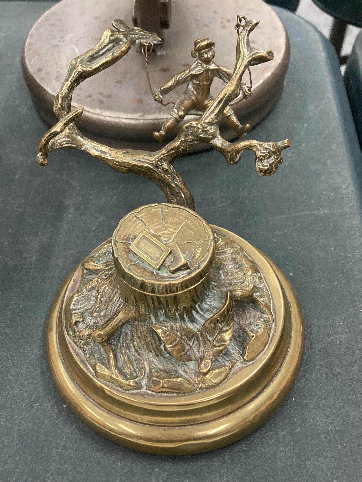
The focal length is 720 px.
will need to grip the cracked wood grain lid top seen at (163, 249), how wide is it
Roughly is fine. 5 centimetres
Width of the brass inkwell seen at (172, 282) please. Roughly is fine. 11 centimetres
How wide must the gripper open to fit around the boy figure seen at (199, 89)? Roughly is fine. 5 centimetres
